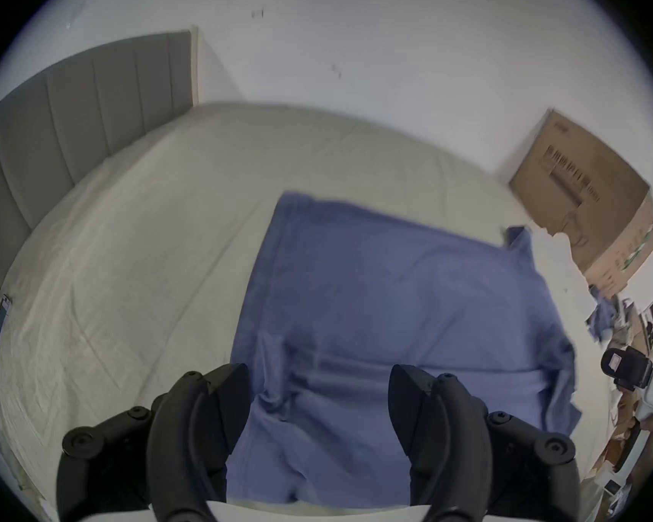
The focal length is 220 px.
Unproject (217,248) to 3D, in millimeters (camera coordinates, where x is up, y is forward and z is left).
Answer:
(15, 224, 122)

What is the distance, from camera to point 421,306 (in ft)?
0.76

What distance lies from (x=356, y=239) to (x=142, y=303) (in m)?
0.26

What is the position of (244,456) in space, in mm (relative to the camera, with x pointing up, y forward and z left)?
(-148, 111, 62)

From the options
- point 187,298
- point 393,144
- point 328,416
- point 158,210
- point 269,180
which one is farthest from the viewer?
point 393,144

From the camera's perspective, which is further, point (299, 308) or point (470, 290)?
point (470, 290)

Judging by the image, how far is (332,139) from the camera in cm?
49.0

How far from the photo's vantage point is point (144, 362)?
133mm

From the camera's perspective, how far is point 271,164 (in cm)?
35.7

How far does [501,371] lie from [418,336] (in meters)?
0.14

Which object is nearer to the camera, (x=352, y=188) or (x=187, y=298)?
(x=187, y=298)

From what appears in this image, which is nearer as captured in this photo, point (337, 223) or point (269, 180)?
point (337, 223)

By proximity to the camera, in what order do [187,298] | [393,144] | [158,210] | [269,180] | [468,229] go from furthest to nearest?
[393,144]
[468,229]
[269,180]
[158,210]
[187,298]

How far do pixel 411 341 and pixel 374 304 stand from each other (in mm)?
55

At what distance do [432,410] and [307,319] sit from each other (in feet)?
0.48

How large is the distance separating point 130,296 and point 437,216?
18.37 inches

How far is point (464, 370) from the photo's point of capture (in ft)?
0.62

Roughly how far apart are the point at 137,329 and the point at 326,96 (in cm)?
90.5

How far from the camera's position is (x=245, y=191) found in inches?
11.59

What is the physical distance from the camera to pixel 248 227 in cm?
25.1

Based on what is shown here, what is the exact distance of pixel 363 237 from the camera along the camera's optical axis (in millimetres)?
279

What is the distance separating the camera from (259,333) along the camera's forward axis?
178 millimetres

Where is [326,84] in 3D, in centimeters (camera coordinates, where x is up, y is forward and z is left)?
(67.5, 65.1, -0.3)
